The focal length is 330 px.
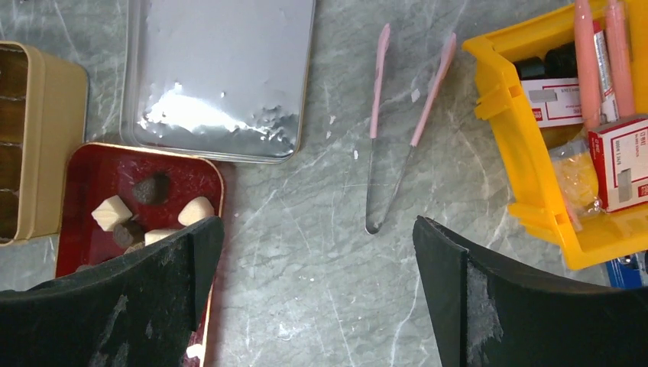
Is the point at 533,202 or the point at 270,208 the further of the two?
the point at 270,208

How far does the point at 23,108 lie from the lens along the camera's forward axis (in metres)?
0.304

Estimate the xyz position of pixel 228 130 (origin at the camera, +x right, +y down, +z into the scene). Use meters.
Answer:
(-0.099, -0.050, 0.322)

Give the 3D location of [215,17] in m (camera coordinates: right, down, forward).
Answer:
(-0.113, -0.162, 0.323)

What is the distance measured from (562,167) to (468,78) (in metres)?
0.106

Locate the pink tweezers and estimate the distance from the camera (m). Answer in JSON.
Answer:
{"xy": [375, 115], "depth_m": 0.286}

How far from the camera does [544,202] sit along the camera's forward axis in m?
0.218

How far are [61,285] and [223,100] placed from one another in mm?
269

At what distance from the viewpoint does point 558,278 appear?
76 millimetres

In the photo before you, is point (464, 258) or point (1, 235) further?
point (1, 235)

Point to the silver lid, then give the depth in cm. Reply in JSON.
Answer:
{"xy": [221, 77], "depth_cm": 32.3}

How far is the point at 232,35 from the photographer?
321 mm

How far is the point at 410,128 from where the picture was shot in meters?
0.301

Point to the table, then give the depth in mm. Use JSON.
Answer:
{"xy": [298, 206], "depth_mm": 316}

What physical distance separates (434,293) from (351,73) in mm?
233

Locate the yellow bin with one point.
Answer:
[535, 183]

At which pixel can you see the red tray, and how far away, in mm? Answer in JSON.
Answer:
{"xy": [87, 172], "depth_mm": 340}

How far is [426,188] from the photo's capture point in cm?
29.9

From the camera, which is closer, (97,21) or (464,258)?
(464,258)

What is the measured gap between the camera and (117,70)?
0.338 metres

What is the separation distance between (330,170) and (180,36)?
0.661ft

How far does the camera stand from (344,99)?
30.8 cm
